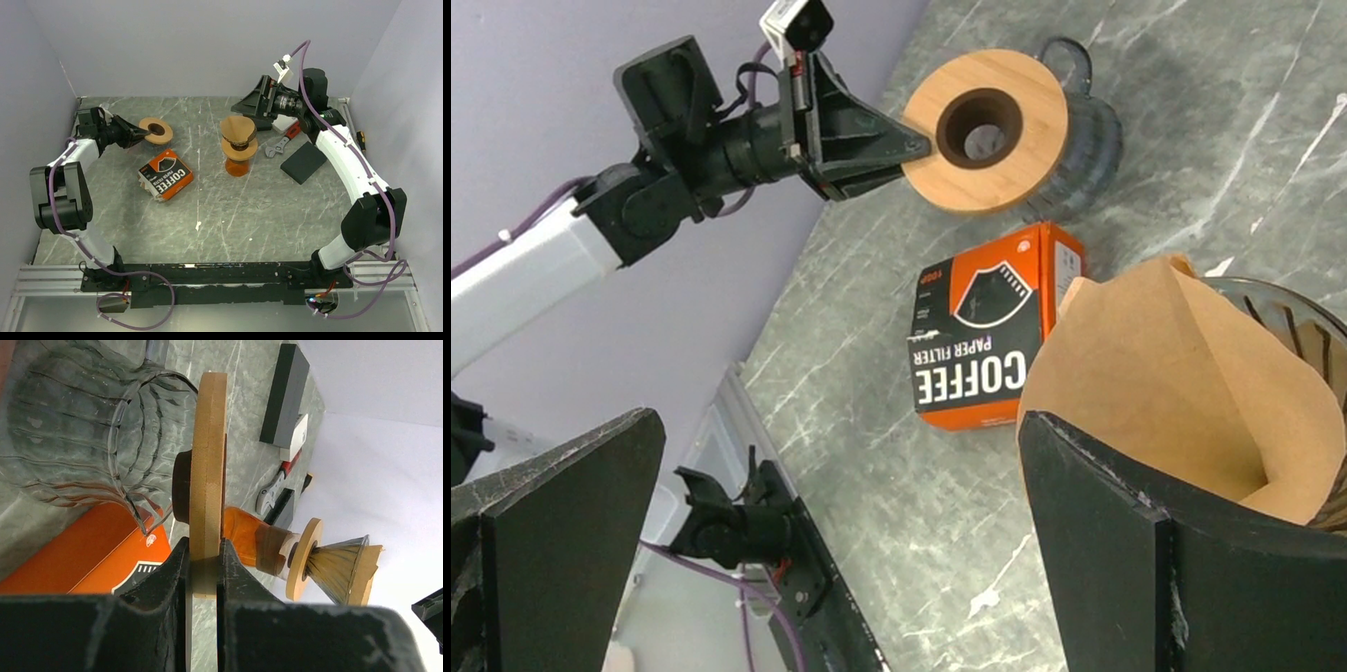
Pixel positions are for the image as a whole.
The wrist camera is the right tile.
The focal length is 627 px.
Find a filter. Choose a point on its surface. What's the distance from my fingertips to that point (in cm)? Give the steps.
Where the fingertips would meet: pixel (840, 421), depth ≈ 14.9 cm
Filter: pixel (1180, 390), depth ≈ 23.8 cm
Forward = object depth − fingertip depth = 23.8 − 14.9 = 8.9 cm
Right of the fingertips ≈ 12.6 cm
Down from the fingertips ≈ -0.1 cm
Distance = √(forward² + right² + down²) = √(8.9² + 12.6² + (-0.1)²) = 15.4 cm
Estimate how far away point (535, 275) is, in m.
0.46
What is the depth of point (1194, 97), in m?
0.45
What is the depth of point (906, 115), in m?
0.46
